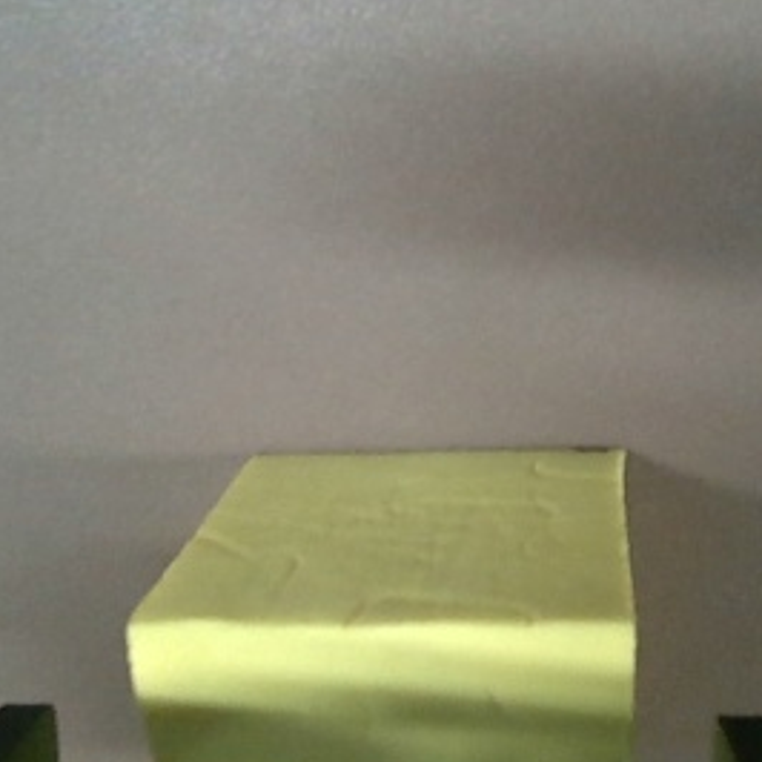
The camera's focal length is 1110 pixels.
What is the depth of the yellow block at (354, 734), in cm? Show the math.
Real span ≈ 6.2 cm
Edge pixels: (150, 734), (628, 734)
Apparent span = 628 - 150 = 478 px
Distance = focal length · real span / apparent span = 1110 · 6.2 / 478 = 14.4 cm
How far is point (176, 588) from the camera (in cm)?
14.9
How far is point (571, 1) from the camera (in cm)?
17.0
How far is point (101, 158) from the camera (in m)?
0.184
